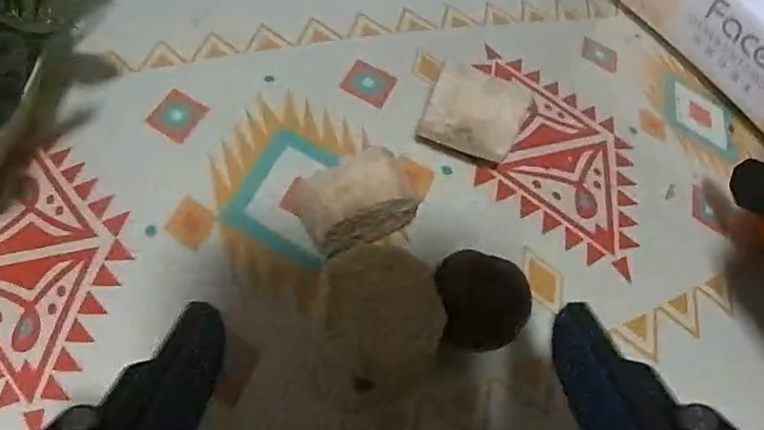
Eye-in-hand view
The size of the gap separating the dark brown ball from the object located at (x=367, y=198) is 1.5 centimetres.
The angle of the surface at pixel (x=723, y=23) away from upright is 2°.
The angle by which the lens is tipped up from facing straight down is 32°.
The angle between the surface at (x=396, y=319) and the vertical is 84°.
